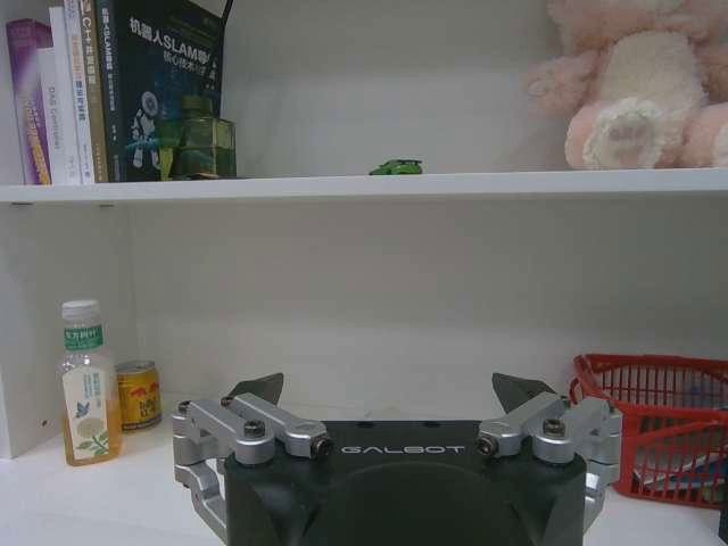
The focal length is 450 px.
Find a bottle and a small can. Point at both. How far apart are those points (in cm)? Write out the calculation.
Bottle: pixel (90, 385), depth ≈ 54.6 cm
Small can: pixel (139, 394), depth ≈ 63.1 cm
Difference across the image ≈ 3.7 cm
Depth difference = 63.1 − 54.6 = 8.5 cm
Distance = √(difference across the image² + depth difference²) = √(3.7² + 8.5²) = 9.3 cm
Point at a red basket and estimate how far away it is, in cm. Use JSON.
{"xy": [661, 427], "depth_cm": 44.9}
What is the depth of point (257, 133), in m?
0.690
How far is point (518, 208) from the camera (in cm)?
62.0
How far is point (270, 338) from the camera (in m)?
0.733
